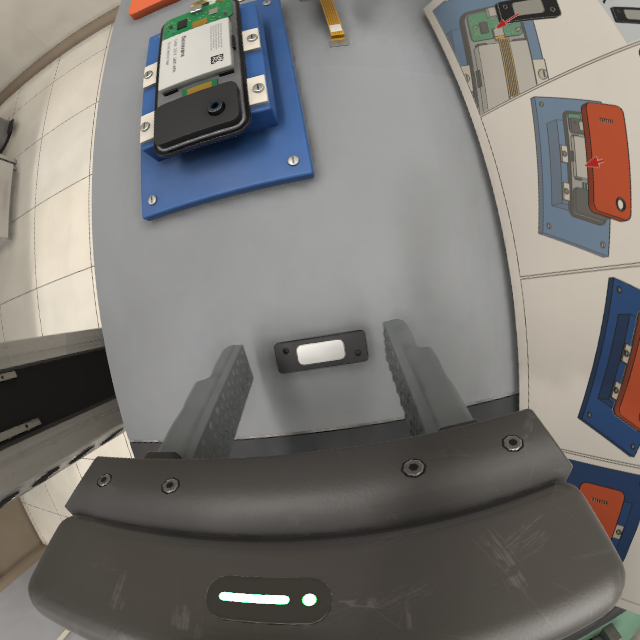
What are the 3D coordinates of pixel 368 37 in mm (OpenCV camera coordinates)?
(34, -196, 163)

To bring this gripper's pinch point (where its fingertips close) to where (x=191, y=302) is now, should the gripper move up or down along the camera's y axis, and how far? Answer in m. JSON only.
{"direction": "up", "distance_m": 0.025}

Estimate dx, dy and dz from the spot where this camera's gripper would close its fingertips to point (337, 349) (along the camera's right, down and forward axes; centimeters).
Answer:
(1.2, 0.1, 2.3)

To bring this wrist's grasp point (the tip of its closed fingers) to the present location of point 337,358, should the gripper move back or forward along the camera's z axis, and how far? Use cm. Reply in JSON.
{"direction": "forward", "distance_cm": 2.4}

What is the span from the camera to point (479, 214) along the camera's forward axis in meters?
0.168

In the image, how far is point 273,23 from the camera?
15.8 cm

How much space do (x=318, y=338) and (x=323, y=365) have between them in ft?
0.050

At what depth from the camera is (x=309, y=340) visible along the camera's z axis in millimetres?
176

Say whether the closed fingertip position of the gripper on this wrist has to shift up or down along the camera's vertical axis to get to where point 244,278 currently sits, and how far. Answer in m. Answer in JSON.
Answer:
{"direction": "up", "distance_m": 0.039}

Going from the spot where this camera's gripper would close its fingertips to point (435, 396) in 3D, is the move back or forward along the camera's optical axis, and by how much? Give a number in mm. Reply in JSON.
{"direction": "back", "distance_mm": 63}

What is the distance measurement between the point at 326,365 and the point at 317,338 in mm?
16

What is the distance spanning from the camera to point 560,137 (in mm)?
113

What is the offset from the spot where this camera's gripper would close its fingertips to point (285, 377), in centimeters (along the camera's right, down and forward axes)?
(-1.7, 1.8, 3.1)

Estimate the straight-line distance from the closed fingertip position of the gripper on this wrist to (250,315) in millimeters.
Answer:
51

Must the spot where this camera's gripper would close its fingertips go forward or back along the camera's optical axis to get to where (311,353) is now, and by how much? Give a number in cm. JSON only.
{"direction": "forward", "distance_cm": 2.4}

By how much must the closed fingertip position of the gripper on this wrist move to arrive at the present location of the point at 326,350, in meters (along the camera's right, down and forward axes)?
(0.006, 0.002, 0.024)

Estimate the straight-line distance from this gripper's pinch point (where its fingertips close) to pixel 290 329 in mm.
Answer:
33

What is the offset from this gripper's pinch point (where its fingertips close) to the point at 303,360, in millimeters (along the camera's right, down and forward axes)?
(-7, 7, 25)

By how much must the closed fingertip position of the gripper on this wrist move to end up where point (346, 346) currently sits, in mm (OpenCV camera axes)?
(17, 0, 23)

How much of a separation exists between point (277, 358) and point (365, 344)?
4.9 cm
